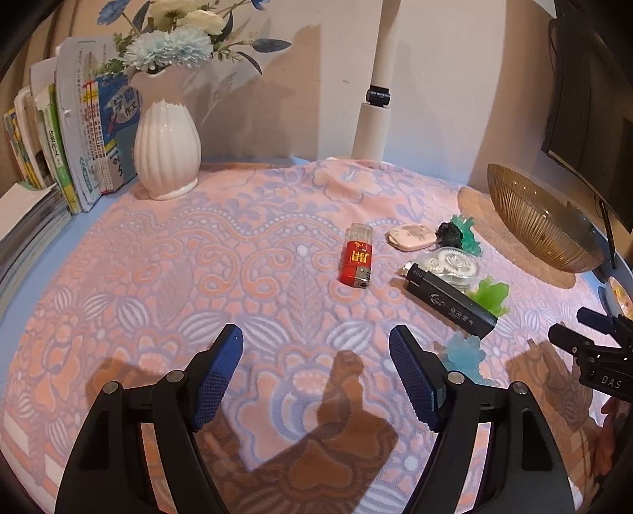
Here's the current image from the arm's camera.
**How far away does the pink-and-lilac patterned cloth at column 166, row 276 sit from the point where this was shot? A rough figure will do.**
The camera is 17 cm from the pink-and-lilac patterned cloth at column 166, row 276.

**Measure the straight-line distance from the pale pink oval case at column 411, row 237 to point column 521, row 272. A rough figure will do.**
About 16 cm.

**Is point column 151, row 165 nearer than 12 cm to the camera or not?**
No

